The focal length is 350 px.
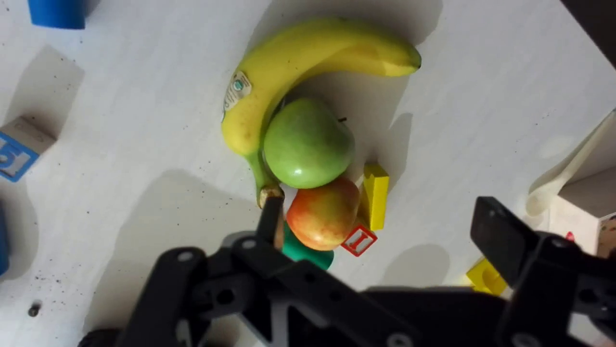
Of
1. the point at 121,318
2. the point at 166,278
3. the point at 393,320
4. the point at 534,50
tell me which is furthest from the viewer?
the point at 121,318

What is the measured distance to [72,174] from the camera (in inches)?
11.49

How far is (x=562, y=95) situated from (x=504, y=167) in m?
0.091

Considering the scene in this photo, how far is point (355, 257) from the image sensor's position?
39.9 cm

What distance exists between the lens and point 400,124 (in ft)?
1.111

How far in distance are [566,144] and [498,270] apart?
0.340 meters

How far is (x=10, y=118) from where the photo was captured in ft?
0.868

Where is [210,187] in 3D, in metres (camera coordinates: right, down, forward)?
(-0.092, 0.012, 0.323)

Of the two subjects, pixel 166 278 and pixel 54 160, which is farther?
pixel 54 160

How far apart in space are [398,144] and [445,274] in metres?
0.201

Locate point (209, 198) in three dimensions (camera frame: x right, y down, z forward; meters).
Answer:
(-0.095, 0.022, 0.328)

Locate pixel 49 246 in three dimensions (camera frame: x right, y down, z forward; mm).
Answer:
(-233, 64, 314)

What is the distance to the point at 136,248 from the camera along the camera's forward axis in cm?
33.3

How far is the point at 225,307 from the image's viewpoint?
0.376 feet

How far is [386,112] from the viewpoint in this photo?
0.330 m

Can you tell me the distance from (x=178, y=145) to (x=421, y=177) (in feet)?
0.793

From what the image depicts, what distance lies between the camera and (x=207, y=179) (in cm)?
31.9

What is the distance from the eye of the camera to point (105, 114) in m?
0.277

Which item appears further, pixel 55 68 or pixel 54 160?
pixel 54 160

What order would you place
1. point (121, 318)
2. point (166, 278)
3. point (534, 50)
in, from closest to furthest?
point (166, 278) → point (534, 50) → point (121, 318)

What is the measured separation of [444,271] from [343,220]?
0.713 feet

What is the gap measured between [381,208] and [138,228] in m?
0.229
